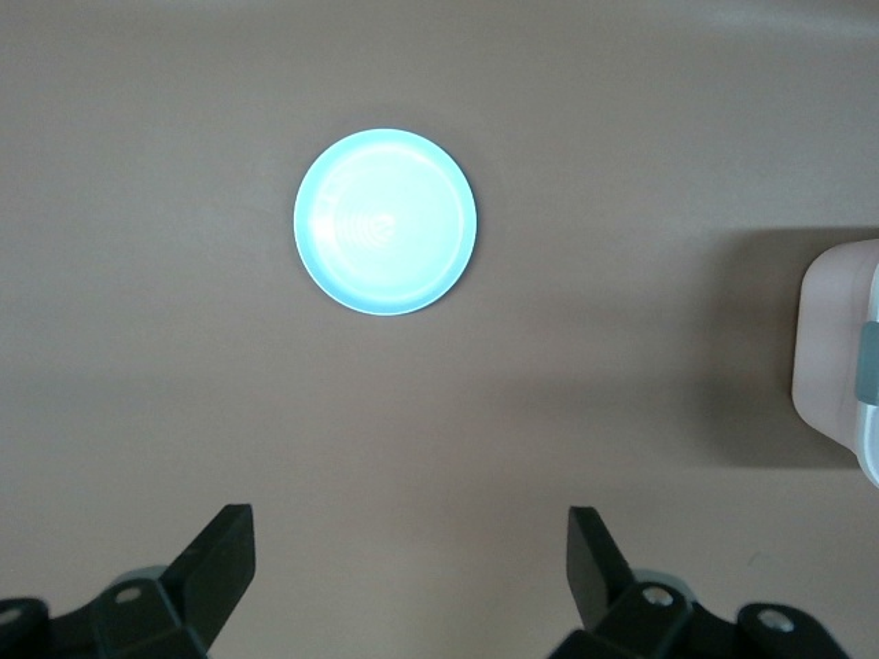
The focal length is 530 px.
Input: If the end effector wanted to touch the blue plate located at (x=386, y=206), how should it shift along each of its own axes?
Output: 1.9 in left; 6.3 in up; 15.6 in forward
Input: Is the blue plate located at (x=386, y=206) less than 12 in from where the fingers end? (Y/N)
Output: N
